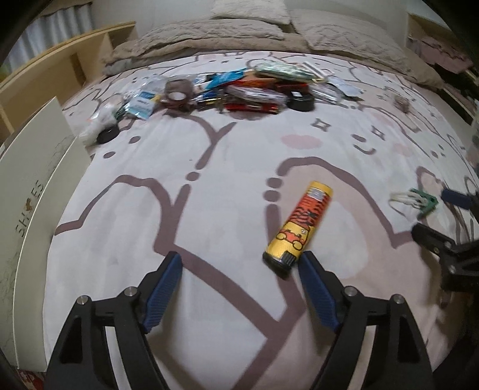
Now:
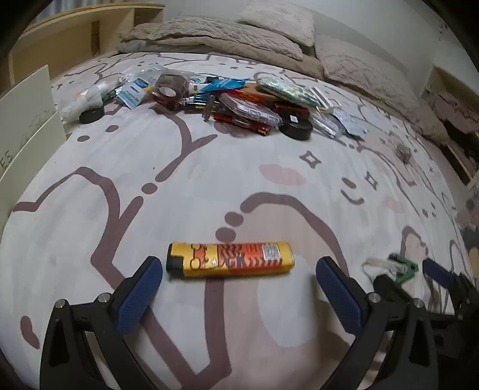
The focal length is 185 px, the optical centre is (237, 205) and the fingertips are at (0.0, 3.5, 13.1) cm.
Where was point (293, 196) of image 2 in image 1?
[316, 156]
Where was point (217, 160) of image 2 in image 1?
[244, 141]
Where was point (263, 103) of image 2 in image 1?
[266, 86]
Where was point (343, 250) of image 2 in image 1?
[369, 192]
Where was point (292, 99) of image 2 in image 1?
[290, 77]
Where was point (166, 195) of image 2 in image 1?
[209, 177]
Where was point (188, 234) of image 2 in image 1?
[239, 202]
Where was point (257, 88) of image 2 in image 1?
[256, 74]
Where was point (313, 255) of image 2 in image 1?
[346, 199]
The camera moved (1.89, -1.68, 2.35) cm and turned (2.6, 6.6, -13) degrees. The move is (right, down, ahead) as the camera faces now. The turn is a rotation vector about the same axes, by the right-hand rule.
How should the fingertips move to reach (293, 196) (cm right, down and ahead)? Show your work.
Match in image 1: (316, 156)
Lens distortion: too large to triangulate
Depth ≈ 15.9 cm
Right of the camera ≈ 5.0 cm
Down from the camera ≈ -0.8 cm
From the fingertips = (right, down, depth) − fingertips = (5.0, -0.8, 15.9) − (0.0, 3.5, 13.1) = (5.0, -4.3, 2.8) cm
Is that point where the fingertips would close? no
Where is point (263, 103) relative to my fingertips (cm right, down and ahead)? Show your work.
Match in image 1: (266, 86)
Lens distortion: too large to triangulate
Depth ≈ 23.8 cm
Right of the camera ≈ 3.7 cm
Down from the camera ≈ -14.9 cm
From the fingertips = (right, down, depth) − fingertips = (3.7, -14.9, 23.8) − (0.0, 3.5, 13.1) = (3.7, -18.4, 10.7) cm
Is that point where the fingertips would close? no
